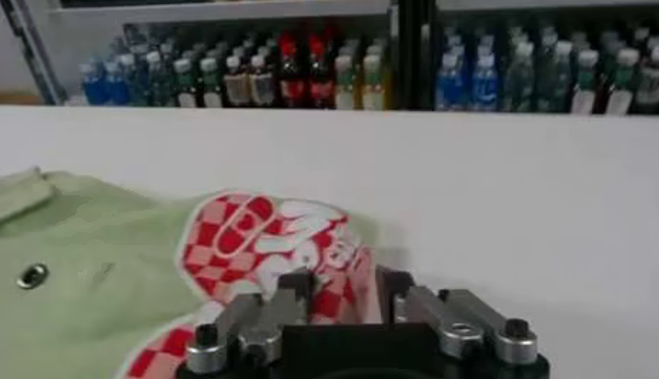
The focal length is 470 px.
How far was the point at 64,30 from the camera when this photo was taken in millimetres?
1220

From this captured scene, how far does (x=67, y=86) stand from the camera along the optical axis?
125.4 cm

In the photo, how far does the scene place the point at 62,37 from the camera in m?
1.216

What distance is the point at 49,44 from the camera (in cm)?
119.0
